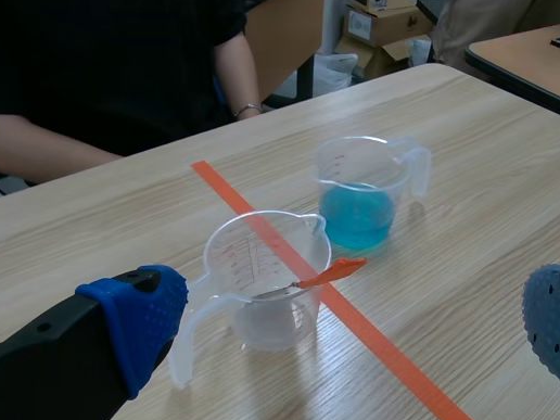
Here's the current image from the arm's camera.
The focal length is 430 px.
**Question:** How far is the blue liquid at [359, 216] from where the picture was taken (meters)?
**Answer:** 0.408 m.

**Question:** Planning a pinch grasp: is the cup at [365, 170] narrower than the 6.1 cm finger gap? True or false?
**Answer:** False.

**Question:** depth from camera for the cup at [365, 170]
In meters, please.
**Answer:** 0.457 m.

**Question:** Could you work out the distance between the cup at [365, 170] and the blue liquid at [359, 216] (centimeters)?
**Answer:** 7.4 cm.

